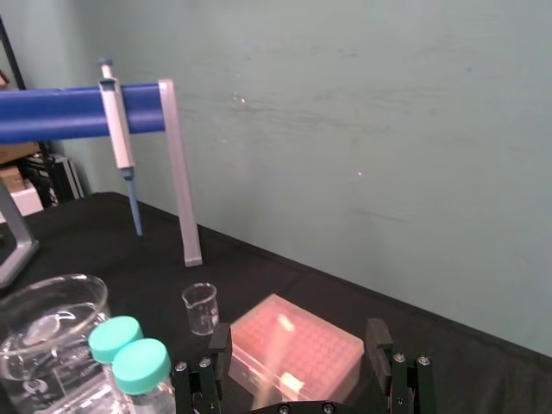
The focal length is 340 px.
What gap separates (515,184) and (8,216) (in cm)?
83.3

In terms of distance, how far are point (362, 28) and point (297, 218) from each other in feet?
1.477

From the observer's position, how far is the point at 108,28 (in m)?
1.062

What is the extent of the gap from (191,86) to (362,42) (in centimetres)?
50.9

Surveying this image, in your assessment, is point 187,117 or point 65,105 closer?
point 65,105

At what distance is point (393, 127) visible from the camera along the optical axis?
64.1cm

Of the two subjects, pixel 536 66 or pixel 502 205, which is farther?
pixel 502 205

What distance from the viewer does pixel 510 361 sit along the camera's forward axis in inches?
13.84

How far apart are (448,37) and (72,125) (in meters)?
0.581

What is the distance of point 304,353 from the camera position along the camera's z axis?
31.1 centimetres

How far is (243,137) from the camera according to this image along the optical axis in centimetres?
88.5

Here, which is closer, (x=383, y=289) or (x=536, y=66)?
(x=536, y=66)

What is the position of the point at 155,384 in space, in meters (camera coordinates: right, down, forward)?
(-0.079, 0.110, 0.216)

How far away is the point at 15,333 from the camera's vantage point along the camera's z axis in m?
0.287

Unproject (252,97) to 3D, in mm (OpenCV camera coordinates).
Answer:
(-66, -279, 819)

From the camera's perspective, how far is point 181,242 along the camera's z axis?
0.607 metres

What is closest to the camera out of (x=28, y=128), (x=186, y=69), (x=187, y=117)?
(x=28, y=128)

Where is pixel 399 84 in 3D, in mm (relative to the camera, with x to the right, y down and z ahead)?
(216, -229, 607)

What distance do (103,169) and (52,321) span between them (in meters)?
1.332

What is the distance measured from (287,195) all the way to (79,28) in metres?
0.970

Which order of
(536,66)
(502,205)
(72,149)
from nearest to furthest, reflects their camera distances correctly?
(536,66) < (502,205) < (72,149)

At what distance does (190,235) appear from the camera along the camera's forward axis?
52.6cm

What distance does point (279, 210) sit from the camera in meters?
0.907
